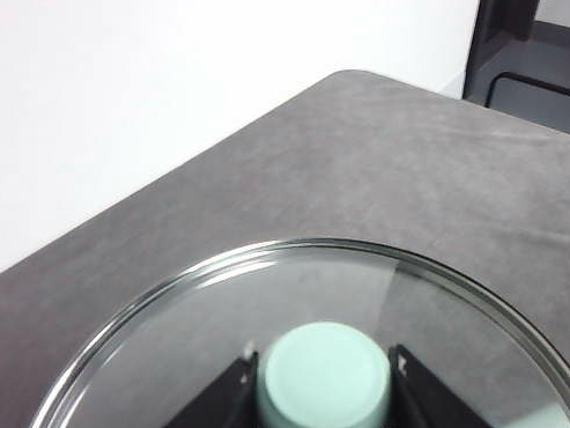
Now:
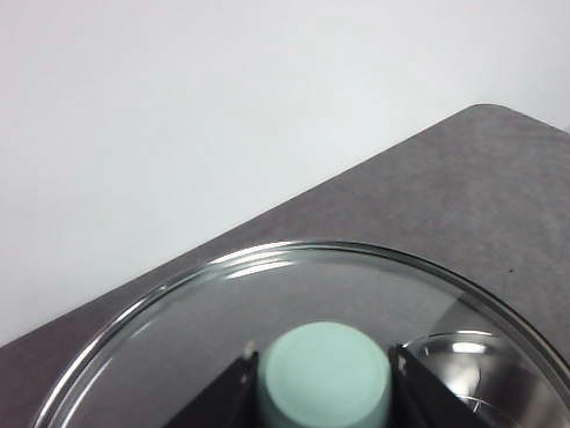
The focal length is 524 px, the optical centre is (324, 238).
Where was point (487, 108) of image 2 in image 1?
[350, 74]
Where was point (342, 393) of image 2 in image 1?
moved
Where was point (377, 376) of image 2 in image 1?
moved
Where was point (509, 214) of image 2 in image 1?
[382, 188]
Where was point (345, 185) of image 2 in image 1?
[188, 177]
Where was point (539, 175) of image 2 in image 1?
[411, 141]
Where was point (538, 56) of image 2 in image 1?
[397, 13]
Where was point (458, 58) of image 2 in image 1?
[307, 17]
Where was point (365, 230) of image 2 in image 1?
[215, 230]
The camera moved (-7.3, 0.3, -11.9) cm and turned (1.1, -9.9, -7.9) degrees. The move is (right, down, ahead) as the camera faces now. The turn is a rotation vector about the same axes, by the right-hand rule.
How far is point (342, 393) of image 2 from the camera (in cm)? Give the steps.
In image 1: it moved, so can't triangulate
Depth ≈ 10.8 cm
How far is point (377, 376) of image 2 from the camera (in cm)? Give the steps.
In image 1: it moved, so can't triangulate
Depth ≈ 11.0 cm
